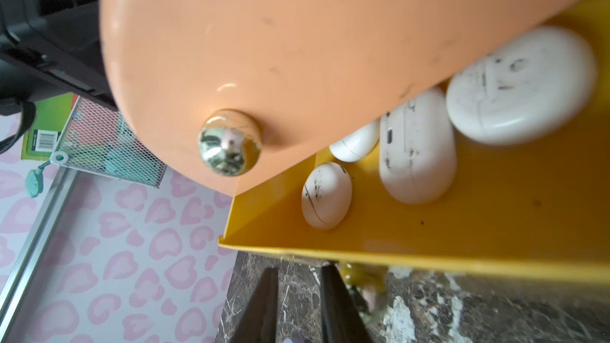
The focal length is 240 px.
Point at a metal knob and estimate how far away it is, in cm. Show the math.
Position in the image: (230, 141)
Edge pixels: (229, 110), (229, 176)
Apparent size = 176 - 110 = 66 px
Actual size: about 2.0 cm
Distance = focal length * actual size / apparent size = 240 * 2.0 / 66 = 7.3 cm
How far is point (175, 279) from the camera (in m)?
0.597
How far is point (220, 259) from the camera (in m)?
0.650
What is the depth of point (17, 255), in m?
0.474
